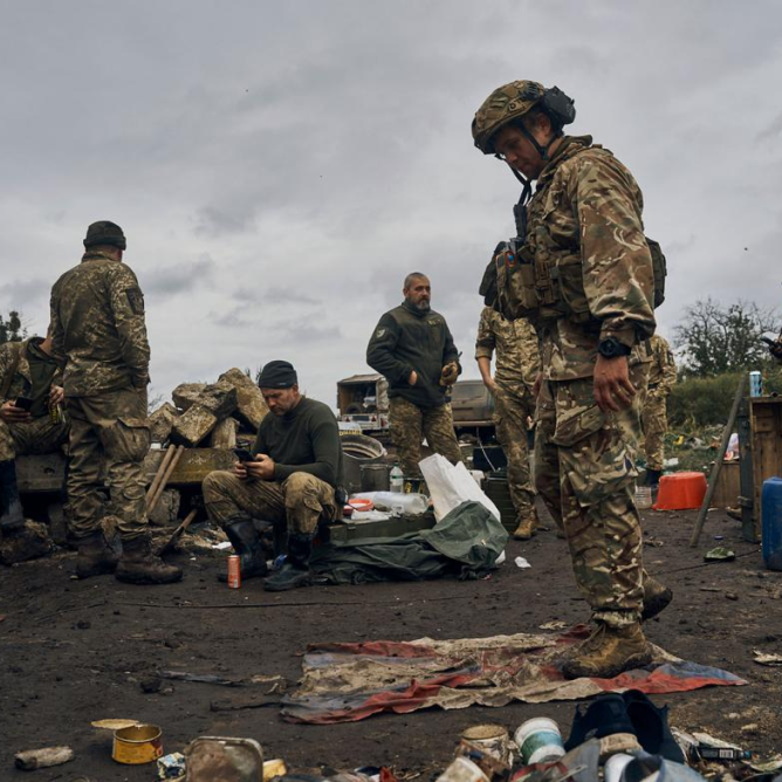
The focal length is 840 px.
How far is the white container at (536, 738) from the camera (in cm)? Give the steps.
Edges: (516, 746), (561, 733)
True size ≈ 14.6 cm
Apparent size = √((561 - 516)² + (746 - 733)²) = 47 px
Distance from the camera = focal length × true size / apparent size = 840 × 14.6 / 47 = 260.9 cm
